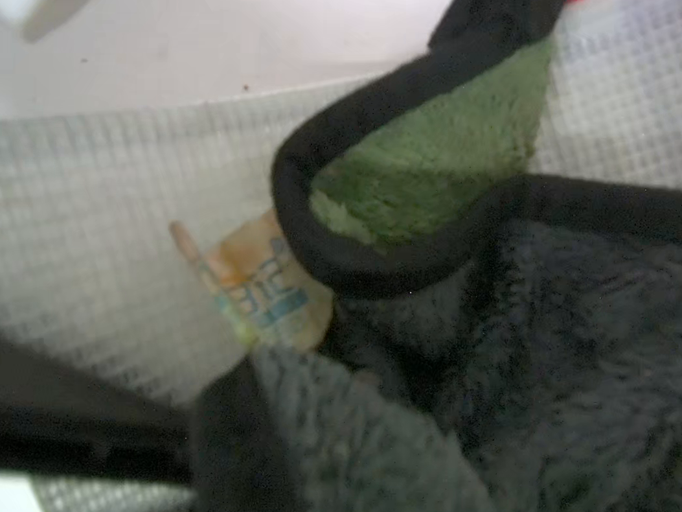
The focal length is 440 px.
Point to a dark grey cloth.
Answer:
[536, 371]

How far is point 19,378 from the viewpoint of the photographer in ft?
0.240

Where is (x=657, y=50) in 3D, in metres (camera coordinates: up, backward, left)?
(0.041, -0.086, -0.068)

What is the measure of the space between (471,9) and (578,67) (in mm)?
27

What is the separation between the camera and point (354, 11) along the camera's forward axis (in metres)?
0.106

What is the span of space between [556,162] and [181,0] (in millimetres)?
103

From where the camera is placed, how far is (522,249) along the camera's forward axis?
3.31 inches

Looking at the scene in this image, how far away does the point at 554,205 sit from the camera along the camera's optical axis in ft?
0.271

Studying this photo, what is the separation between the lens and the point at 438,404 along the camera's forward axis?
8.4 centimetres

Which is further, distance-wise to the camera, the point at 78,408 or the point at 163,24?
the point at 163,24

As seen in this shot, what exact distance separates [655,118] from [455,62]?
43mm

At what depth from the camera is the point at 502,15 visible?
9.5cm

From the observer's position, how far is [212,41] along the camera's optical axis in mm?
116

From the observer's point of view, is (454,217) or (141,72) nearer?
(454,217)

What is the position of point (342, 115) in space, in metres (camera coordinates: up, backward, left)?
(0.028, -0.094, -0.001)

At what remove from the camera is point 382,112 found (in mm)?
95

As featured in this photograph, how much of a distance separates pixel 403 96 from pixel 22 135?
71mm
